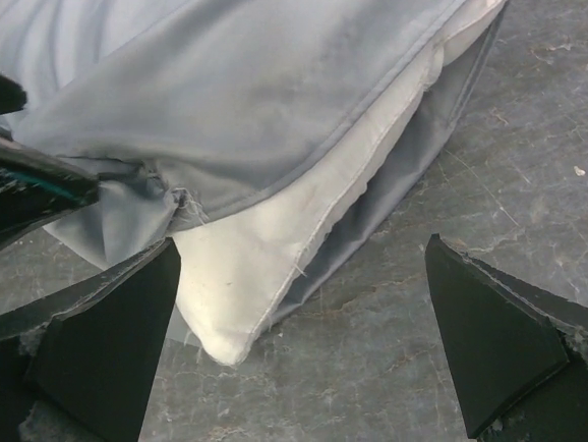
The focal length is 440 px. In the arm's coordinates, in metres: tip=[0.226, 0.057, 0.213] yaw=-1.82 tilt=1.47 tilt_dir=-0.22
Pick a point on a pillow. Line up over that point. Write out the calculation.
Pillow: at (263, 260)
Spot straight below the gripper: (378, 374)
Error right in the image ≈ -0.044 m
Error up in the image ≈ 0.038 m
Image right, in the arm's axes = (cos(yaw), sin(yaw)) = (cos(-1.82), sin(-1.82)) = (-0.247, -0.969)
Image up, in the arm's axes = (-sin(yaw), cos(yaw)) = (0.969, -0.247)
Move = error right · image right + error up · image up = -0.044 · (-0.247, -0.969) + 0.038 · (0.969, -0.247) = (0.048, 0.033) m
Target = tip + move = (0.226, 0.057) + (0.048, 0.033) = (0.274, 0.090) m
Distance to move = √(0.048² + 0.033²) = 0.058 m
Lined up before the move (within 0.02 m)? 0.058 ≥ 0.02, so no
